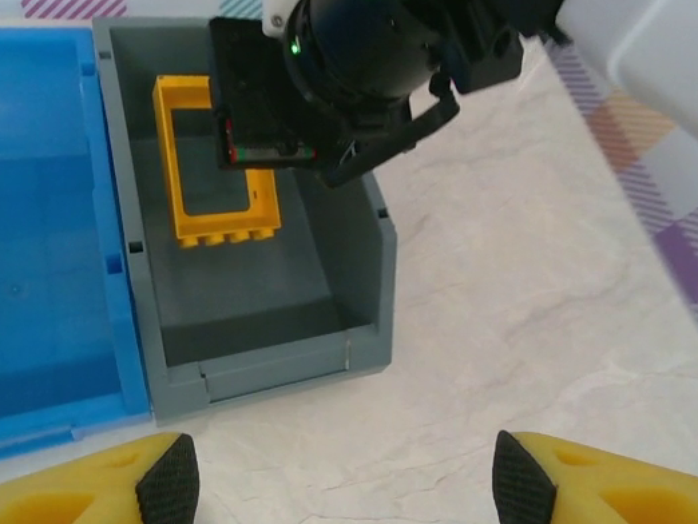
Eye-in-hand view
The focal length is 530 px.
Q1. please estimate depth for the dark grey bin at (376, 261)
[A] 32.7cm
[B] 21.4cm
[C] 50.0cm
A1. [A] 32.7cm

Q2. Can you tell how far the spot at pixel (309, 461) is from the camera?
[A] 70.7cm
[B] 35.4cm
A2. [B] 35.4cm

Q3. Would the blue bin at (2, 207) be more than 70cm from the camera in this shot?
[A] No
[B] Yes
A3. [A] No

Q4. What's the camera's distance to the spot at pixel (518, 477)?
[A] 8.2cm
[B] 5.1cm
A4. [A] 8.2cm

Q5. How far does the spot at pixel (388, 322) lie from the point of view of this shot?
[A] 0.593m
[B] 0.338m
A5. [B] 0.338m

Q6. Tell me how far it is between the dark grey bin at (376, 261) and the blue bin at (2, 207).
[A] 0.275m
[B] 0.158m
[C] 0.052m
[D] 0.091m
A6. [A] 0.275m

